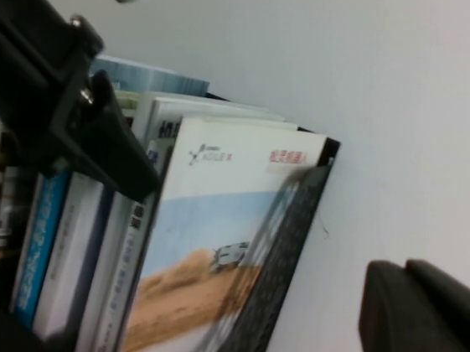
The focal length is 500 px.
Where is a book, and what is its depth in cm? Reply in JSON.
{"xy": [81, 226], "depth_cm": 37.3}
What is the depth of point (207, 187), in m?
0.393
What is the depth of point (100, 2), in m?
0.713
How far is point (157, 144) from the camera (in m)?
0.347
